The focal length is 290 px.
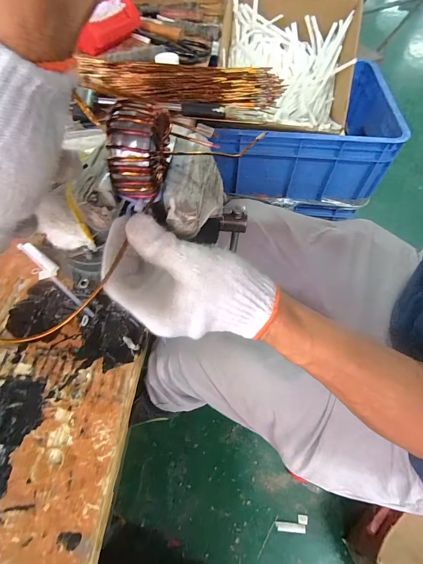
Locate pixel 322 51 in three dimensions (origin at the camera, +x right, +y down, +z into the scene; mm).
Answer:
(301, -625, 784)

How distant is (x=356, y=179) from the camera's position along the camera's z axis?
72.5 centimetres

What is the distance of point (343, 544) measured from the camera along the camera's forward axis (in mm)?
773

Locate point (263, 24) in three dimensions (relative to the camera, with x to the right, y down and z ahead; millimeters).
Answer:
(137, -674, 757)

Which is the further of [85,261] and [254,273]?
[85,261]

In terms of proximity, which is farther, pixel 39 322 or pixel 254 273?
pixel 39 322

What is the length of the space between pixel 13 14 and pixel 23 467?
0.949 feet

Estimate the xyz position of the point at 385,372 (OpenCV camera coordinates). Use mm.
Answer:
(149, 77, 247)

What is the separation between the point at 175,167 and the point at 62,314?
0.193 meters

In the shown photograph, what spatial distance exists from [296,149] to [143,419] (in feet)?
2.642

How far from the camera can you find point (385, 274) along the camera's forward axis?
462 millimetres

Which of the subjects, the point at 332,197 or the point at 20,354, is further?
the point at 332,197

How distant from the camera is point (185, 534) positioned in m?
0.818

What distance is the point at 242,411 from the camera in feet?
1.329

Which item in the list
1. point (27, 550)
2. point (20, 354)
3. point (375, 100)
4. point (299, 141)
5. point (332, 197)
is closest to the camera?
point (27, 550)

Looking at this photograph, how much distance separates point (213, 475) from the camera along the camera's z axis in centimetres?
90.5

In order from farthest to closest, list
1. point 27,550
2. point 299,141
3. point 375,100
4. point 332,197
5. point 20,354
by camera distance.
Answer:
point 375,100, point 332,197, point 299,141, point 20,354, point 27,550

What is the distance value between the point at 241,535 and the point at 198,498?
0.494 ft

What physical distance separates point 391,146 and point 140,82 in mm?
550

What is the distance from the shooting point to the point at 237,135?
2.154ft

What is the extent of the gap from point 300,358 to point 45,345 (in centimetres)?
24.3

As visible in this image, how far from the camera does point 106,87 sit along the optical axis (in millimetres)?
507

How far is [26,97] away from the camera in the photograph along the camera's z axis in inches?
4.90
